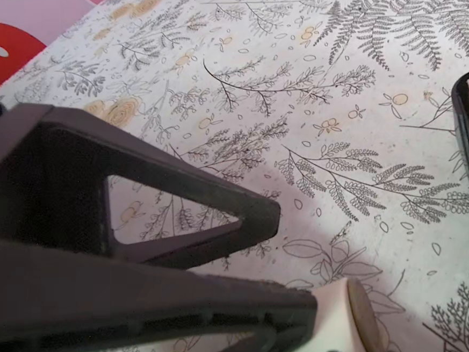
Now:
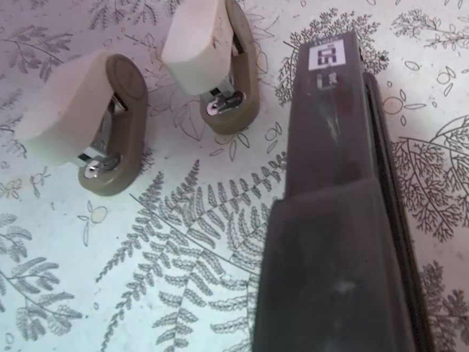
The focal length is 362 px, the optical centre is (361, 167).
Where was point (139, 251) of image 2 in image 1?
out of view
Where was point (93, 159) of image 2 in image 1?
out of view
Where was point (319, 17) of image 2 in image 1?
out of view
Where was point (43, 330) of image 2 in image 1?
out of view
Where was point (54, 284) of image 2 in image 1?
out of view
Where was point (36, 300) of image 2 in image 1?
out of view
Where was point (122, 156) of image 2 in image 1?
out of view
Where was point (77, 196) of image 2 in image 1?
out of view
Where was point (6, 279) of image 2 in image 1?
out of view
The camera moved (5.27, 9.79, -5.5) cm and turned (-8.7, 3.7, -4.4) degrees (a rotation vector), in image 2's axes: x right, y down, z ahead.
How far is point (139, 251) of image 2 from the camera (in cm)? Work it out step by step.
Same point in image 1: out of view, so can't triangulate
Depth by eye: about 15.4 cm
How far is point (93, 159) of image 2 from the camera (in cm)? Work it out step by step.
Same point in image 1: out of view, so can't triangulate
Depth by eye: about 16.4 cm
